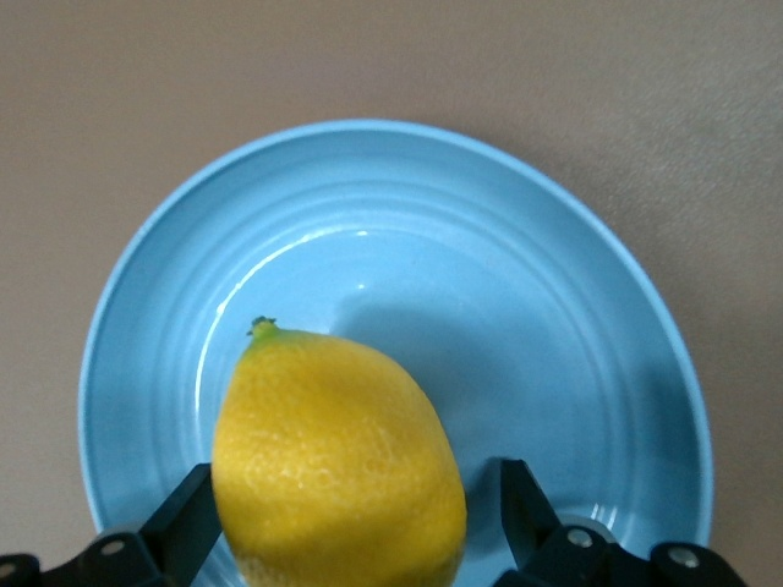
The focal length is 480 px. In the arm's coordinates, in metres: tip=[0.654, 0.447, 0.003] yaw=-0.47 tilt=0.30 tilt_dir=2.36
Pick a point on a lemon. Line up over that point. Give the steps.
Lemon: pixel (337, 465)
Going straight down, the gripper lands at: (363, 467)
Offset right in the picture: about 0.014 m (measured parallel to the ground, though from here the point appears left of the landing spot)
Offset up in the picture: about 0.024 m
Picture right, in the arm's axes = (cos(yaw), sin(yaw)) = (cos(-0.47), sin(-0.47)) = (0.892, -0.453)
Picture up, in the arm's axes = (-sin(yaw), cos(yaw)) = (0.453, 0.892)
Move = offset right * picture right + offset up * picture up = 0.014 * (0.892, -0.453) + 0.024 * (0.453, 0.892) = (0.023, 0.015) m
Target = tip + move = (0.654, 0.447) + (0.023, 0.015) = (0.677, 0.462) m
Length of the move = sqrt(0.023^2 + 0.015^2) = 0.027 m
Lined up already (within 0.02 m)? 0.027 >= 0.02, so no
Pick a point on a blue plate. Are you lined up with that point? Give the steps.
Blue plate: pixel (514, 307)
Going straight down, the gripper lands at: (363, 467)
Offset right in the picture: about 0.051 m
Offset up in the picture: about 0.056 m
Picture right, in the arm's axes = (cos(yaw), sin(yaw)) = (cos(-0.47), sin(-0.47)) = (0.892, -0.453)
Picture up, in the arm's axes = (-sin(yaw), cos(yaw)) = (0.453, 0.892)
Move = offset right * picture right + offset up * picture up = 0.051 * (0.892, -0.453) + 0.056 * (0.453, 0.892) = (0.071, 0.027) m
Target = tip + move = (0.654, 0.447) + (0.071, 0.027) = (0.725, 0.474) m
Length of the move = sqrt(0.071^2 + 0.027^2) = 0.076 m
Lined up (within 0.02 m)? 0.076 >= 0.02, so no
